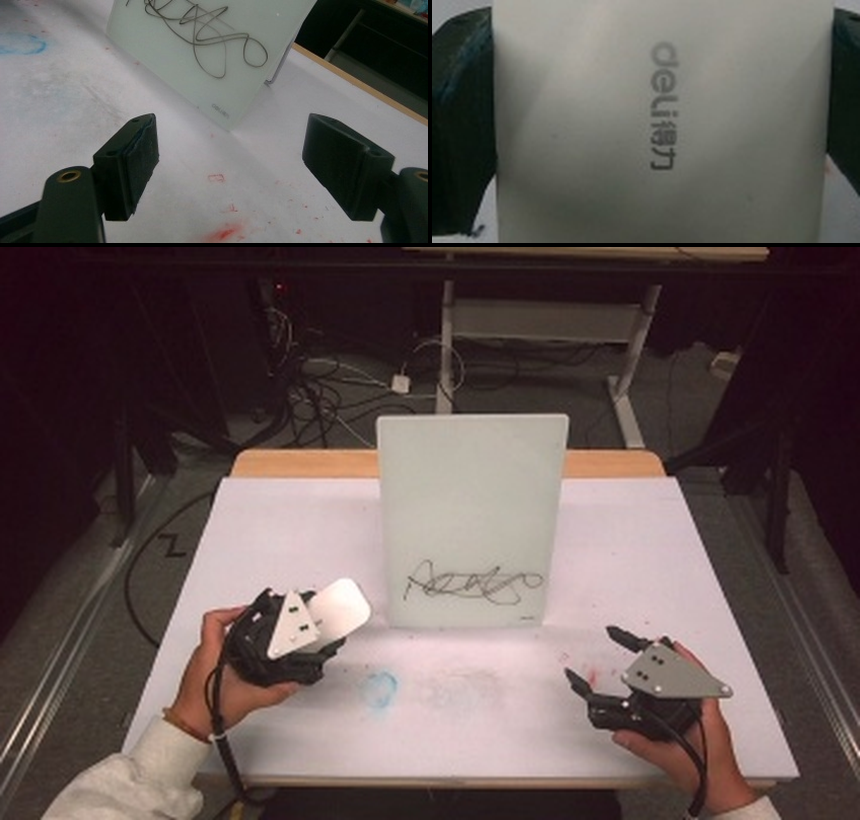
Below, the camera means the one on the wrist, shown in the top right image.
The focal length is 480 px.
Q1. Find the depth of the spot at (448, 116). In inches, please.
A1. 2.9 in

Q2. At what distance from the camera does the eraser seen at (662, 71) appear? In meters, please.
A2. 0.093 m

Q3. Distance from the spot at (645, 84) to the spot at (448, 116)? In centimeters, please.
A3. 3.7 cm

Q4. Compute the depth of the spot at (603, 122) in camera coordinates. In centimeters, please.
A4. 9.5 cm

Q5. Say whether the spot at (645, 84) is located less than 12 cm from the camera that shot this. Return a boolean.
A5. true

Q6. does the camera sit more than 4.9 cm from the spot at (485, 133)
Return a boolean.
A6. true

